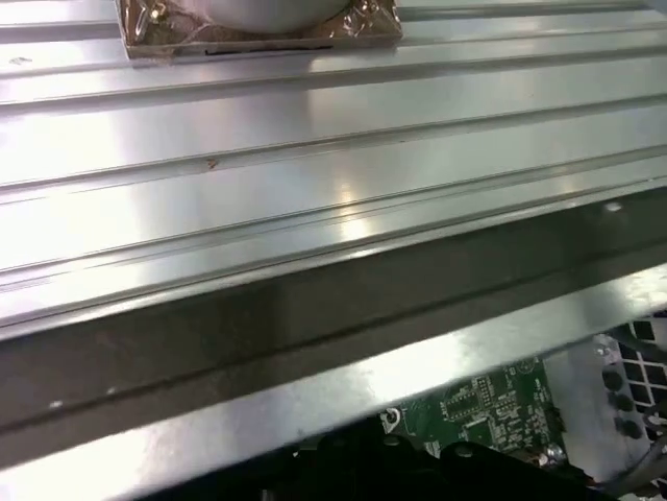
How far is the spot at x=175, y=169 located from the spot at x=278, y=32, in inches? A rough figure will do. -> Roughly 4 in in a straight line.
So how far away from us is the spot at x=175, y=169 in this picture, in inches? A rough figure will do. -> Close to 8 in.
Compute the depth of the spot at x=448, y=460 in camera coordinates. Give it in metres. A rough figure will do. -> It's 0.11 m away.
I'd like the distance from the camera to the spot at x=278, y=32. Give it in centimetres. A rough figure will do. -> It's about 23 cm away.
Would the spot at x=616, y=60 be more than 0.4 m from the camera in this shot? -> no
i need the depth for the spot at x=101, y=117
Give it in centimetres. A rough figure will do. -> The spot at x=101, y=117 sits about 21 cm away.
